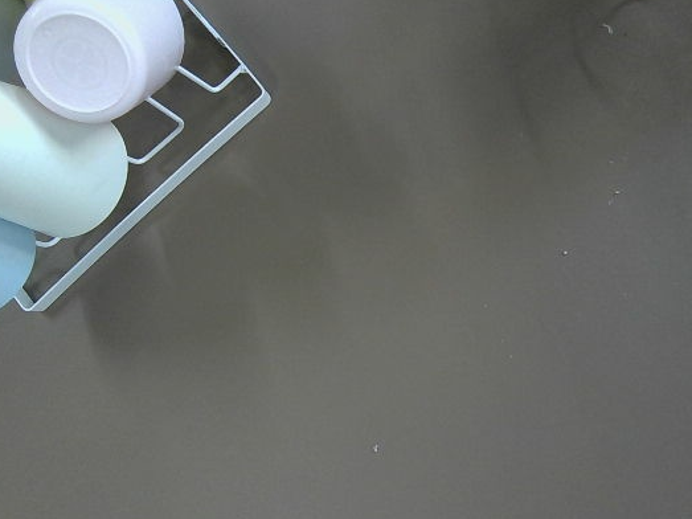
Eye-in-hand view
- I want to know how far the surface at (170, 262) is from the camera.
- 435 mm
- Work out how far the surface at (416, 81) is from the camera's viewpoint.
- 414 mm
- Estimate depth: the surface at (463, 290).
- 390 mm
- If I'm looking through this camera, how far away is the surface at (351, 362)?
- 400 mm
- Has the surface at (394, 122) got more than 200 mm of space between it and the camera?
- yes
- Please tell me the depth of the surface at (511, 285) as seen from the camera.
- 384 mm
